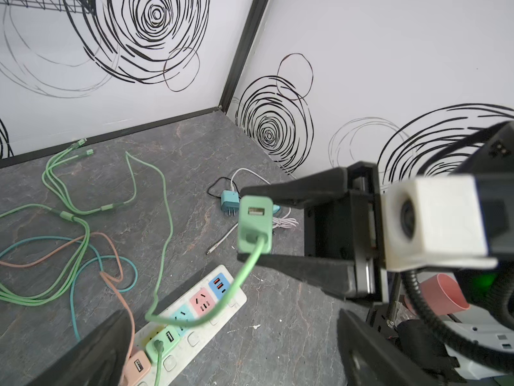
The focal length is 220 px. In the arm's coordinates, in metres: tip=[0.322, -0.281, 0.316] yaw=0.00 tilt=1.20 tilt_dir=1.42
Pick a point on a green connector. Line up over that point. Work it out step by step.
Green connector: at (256, 206)
Going straight down, the gripper lands at: (161, 369)
Offset right in the picture ≈ 0.027 m
Offset up in the picture ≈ 0.078 m
Picture right, in the arm's axes = (cos(yaw), sin(yaw)) = (cos(0.00), sin(0.00)) = (1.000, 0.000)
Picture up, in the arm's axes = (-sin(yaw), cos(yaw)) = (0.000, 1.000)
Move = offset right × picture right + offset up × picture up = 0.027 × (1.000, 0.000) + 0.078 × (0.000, 1.000) = (0.027, 0.078) m
New position = tip + move = (0.322, -0.281) + (0.027, 0.078) = (0.349, -0.203) m
Distance to move = √(0.027² + 0.078²) = 0.083 m
Lined up already (within 0.02 m)? 0.083 ≥ 0.02, so no
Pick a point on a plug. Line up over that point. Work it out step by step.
Plug: at (230, 201)
Going straight down, the gripper lands at: (161, 369)
Offset right in the picture ≈ 0.104 m
Offset up in the picture ≈ 0.304 m
Picture right, in the arm's axes = (cos(yaw), sin(yaw)) = (cos(0.00), sin(0.00)) = (1.000, 0.000)
Picture up, in the arm's axes = (-sin(yaw), cos(yaw)) = (0.000, 1.000)
Move = offset right × picture right + offset up × picture up = 0.104 × (1.000, 0.000) + 0.304 × (0.000, 1.000) = (0.104, 0.304) m
New position = tip + move = (0.322, -0.281) + (0.104, 0.304) = (0.426, 0.023) m
Distance to move = √(0.104² + 0.304²) = 0.321 m
Lined up already (within 0.02 m)? 0.321 ≥ 0.02, so no
